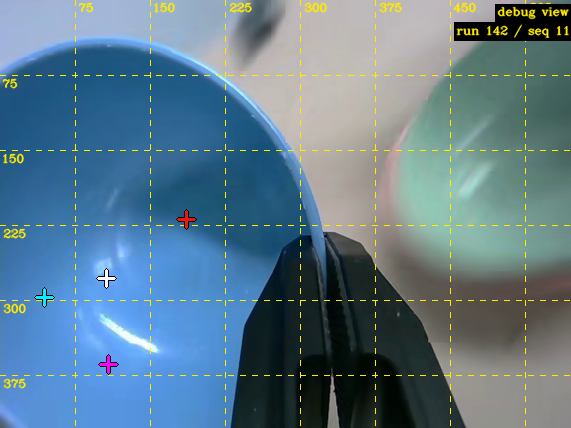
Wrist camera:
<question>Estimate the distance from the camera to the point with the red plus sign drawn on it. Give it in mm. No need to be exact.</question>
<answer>136 mm</answer>
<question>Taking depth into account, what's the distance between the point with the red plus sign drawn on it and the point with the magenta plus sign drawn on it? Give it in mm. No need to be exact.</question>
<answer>65 mm</answer>
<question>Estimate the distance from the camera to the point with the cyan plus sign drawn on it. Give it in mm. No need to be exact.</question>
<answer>139 mm</answer>
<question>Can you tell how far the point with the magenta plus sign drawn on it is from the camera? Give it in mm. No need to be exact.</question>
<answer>137 mm</answer>
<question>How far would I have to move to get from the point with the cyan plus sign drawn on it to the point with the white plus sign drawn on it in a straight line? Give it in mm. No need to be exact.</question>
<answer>24 mm</answer>
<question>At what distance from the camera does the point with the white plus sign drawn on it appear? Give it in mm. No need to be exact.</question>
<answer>145 mm</answer>
